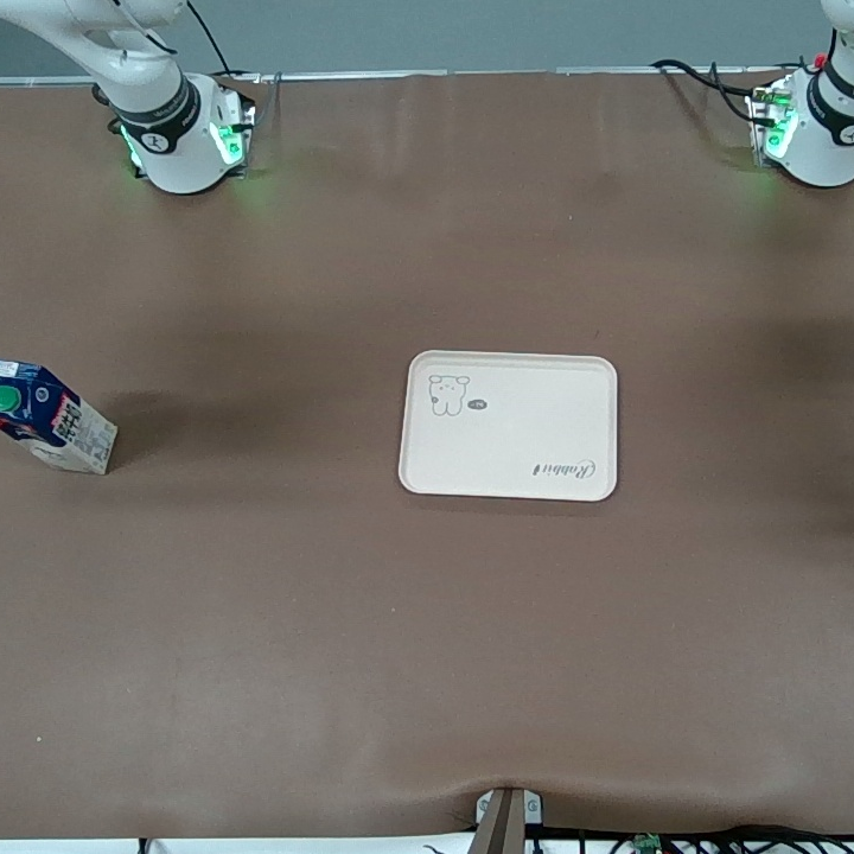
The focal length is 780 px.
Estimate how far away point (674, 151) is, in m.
1.297
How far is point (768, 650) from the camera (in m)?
1.013
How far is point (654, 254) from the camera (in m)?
1.230
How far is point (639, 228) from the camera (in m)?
1.245
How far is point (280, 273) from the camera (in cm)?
123.4
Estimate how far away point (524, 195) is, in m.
1.261
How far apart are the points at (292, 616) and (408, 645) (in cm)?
16.2
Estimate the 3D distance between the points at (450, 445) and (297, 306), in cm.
33.5
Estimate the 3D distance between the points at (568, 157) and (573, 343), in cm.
33.3
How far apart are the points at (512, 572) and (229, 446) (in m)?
0.448
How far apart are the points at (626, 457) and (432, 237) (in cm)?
46.6
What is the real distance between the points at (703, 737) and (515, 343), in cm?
60.1
